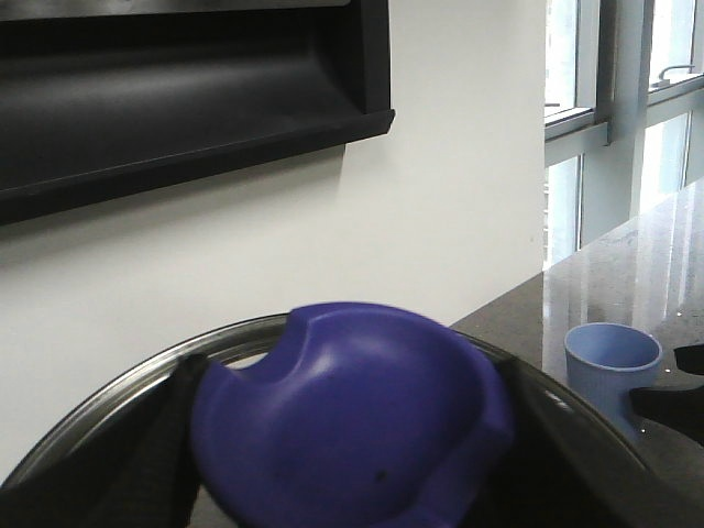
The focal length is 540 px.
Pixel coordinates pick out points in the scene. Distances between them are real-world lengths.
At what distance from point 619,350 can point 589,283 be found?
0.326m

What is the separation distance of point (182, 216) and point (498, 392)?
0.432 meters

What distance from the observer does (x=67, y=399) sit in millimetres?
450

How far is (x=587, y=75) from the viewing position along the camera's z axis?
1.588 meters

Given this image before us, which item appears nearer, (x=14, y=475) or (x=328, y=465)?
(x=328, y=465)

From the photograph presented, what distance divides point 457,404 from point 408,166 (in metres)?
0.576

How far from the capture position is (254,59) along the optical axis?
46.6cm

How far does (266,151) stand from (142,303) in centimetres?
17.2

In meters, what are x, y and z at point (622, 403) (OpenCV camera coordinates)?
(0.241, 0.144, 0.491)

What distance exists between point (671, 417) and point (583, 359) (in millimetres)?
82

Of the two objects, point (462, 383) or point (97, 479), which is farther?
point (462, 383)

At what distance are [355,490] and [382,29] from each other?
0.462m

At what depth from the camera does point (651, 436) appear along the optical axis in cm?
53.6

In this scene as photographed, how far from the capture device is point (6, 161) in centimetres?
34.3

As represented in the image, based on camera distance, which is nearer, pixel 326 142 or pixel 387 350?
pixel 387 350

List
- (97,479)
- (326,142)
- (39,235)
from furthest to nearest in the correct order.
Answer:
(326,142) → (39,235) → (97,479)

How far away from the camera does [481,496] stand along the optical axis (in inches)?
3.59

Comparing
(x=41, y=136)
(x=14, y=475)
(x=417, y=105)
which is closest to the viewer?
(x=14, y=475)

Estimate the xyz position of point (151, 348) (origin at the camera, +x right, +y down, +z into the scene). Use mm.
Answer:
(-180, 95, 488)

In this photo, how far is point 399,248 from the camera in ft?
2.217

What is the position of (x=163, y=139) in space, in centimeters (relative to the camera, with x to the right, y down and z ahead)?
(-14.1, -7.6, 40.4)

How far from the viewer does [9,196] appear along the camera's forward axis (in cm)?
33.2

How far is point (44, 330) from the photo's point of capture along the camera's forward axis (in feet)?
1.403
